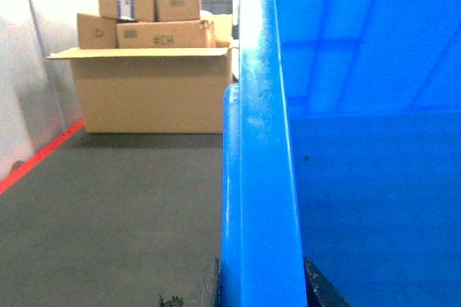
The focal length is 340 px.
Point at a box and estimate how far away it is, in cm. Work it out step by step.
Location: (122, 3)
Endpoints: (99, 4), (154, 4)
Size in the image = 154 - 99 = 55 px
Physical size: about 15.5 cm
Depth = focal length * physical size / size in the image = 340 * 15.5 / 55 = 95.8 cm
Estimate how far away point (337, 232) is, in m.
0.252
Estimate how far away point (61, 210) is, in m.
0.697
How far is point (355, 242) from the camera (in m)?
0.248
